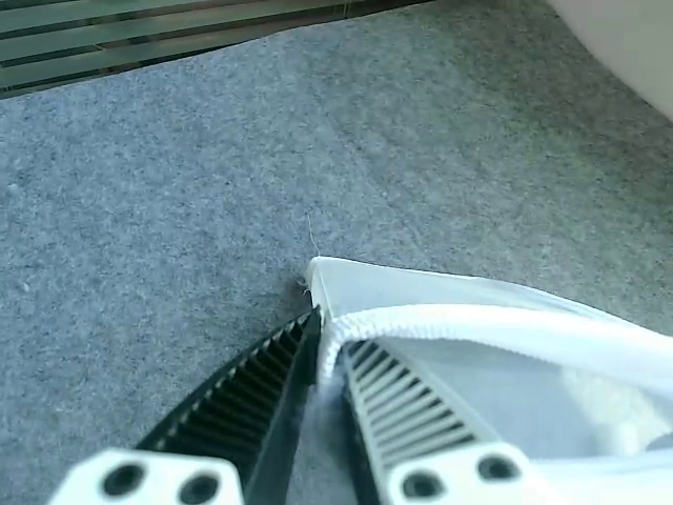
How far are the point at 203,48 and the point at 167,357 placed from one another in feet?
0.96

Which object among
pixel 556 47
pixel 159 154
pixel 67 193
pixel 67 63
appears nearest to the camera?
pixel 67 193

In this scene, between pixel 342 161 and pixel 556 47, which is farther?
pixel 556 47

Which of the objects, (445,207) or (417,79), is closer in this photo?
(445,207)

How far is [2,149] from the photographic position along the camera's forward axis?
1.084 feet

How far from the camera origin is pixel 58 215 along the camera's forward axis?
30.8 cm

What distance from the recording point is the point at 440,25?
47.5 cm

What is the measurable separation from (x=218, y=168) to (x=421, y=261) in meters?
0.16

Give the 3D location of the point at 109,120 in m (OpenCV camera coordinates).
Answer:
(-0.169, -0.098, 0.356)

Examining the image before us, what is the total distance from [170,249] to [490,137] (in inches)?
10.56

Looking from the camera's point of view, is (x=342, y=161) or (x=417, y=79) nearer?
(x=342, y=161)

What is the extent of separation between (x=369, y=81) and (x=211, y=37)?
0.494ft

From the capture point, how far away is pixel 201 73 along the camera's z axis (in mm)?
396

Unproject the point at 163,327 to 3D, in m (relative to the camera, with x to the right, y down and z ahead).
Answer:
(-0.100, 0.044, 0.276)

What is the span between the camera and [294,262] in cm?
30.9

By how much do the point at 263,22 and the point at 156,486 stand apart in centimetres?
45.9

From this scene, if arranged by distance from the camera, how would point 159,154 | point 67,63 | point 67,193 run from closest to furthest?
point 67,193
point 159,154
point 67,63

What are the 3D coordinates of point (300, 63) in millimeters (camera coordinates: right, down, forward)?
(-32, -164, 418)

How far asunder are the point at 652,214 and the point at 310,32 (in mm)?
330

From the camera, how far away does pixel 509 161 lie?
1.258 feet

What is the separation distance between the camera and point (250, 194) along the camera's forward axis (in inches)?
13.19

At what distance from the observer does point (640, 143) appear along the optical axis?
414 millimetres

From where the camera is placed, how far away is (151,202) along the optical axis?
321mm
